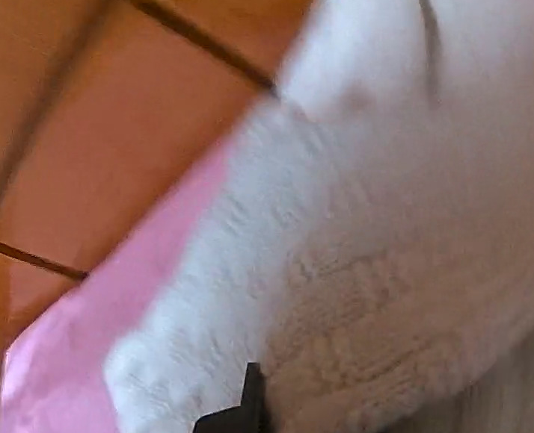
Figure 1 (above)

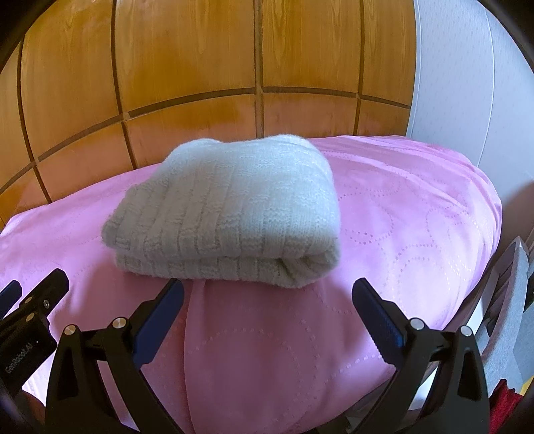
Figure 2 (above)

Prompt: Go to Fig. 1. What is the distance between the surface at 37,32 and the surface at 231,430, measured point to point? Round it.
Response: My estimate is 0.40 metres.

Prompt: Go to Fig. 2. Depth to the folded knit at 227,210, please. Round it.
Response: The folded knit at 227,210 sits about 0.17 metres away.

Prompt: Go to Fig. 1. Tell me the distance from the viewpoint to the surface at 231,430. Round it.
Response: It's 0.09 metres away.

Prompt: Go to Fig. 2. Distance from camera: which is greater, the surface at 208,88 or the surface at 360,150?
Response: The surface at 360,150 is farther.

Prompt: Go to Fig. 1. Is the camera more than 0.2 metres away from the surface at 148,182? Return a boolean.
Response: true

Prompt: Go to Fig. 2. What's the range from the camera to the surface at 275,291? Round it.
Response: Maybe 0.20 metres.

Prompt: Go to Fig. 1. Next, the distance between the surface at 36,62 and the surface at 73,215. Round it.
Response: About 0.21 metres, straight-line.

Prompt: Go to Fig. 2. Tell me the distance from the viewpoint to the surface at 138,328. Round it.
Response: Somewhere near 0.06 metres.

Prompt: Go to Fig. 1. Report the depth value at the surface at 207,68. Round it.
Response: Approximately 0.42 metres.

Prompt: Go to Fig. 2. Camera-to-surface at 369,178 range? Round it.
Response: I'd say 0.39 metres.

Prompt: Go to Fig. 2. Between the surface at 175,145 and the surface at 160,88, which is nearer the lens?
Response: The surface at 160,88, it seems.

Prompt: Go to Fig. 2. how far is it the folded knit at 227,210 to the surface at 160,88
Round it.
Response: approx 0.50 metres

